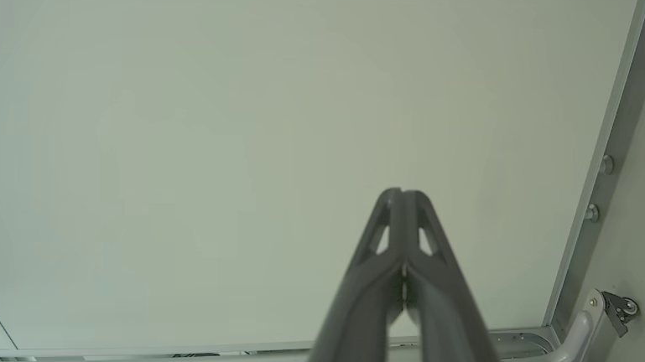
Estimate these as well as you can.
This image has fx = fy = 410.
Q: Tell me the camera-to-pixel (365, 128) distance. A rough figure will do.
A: 65 cm
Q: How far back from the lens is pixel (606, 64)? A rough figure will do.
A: 56 cm
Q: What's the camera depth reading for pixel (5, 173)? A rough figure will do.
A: 71 cm
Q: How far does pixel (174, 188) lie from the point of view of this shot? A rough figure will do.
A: 71 cm
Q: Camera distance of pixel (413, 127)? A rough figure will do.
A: 64 cm
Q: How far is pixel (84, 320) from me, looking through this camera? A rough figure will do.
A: 88 cm
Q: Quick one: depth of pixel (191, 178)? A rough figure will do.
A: 70 cm
